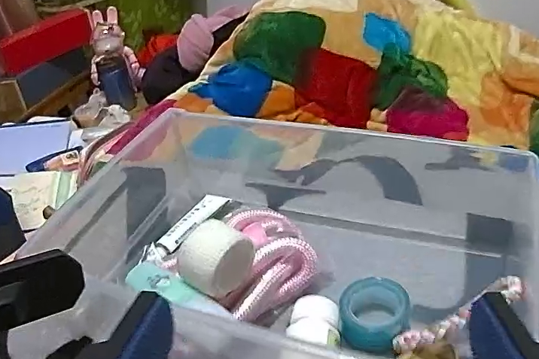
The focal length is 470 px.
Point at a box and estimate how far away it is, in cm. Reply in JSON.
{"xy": [437, 216], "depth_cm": 30.5}
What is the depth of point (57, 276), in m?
0.119
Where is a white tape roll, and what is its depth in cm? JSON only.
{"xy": [215, 257], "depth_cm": 22.3}
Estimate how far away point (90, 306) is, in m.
0.214
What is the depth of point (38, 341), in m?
0.250
